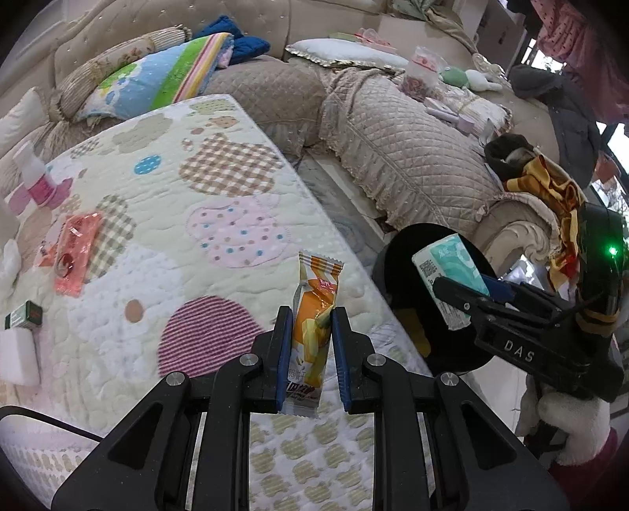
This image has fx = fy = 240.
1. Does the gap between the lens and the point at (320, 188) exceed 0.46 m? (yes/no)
Yes
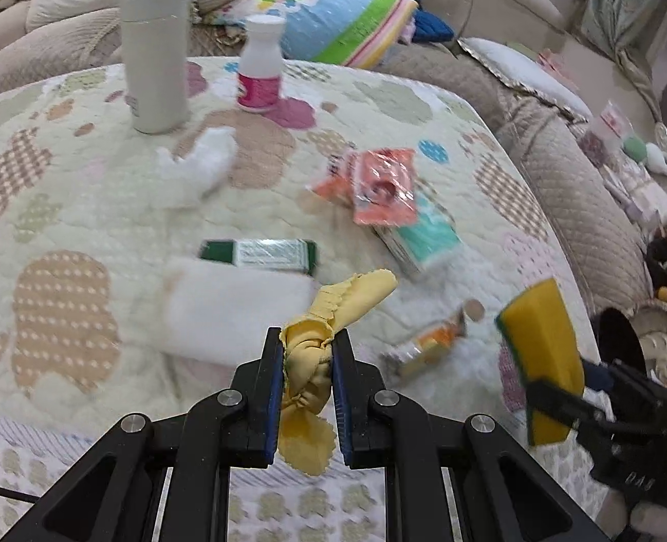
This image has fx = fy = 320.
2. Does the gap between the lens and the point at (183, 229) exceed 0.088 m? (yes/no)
Yes
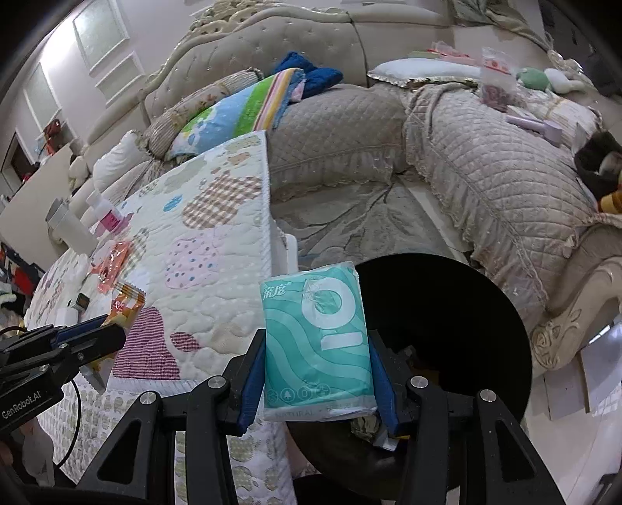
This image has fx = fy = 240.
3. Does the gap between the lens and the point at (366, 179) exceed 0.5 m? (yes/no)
Yes
